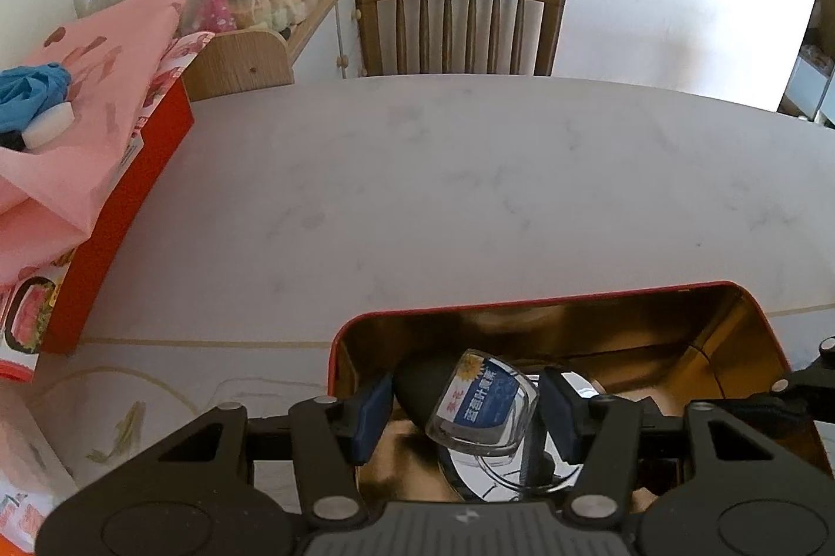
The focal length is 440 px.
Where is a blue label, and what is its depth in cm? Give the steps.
Position in the image: (491, 394)
Edge pixels: (468, 389), (511, 409)
Size in the image = √((511 − 468)² + (409 − 389)²) = 47 px
Actual size ≈ 1.7 cm
Distance from the camera = focal length × actual size / size in the image = 440 × 1.7 / 47 = 15.9 cm
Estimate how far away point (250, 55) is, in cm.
39.0
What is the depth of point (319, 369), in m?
0.212
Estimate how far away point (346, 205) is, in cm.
29.2
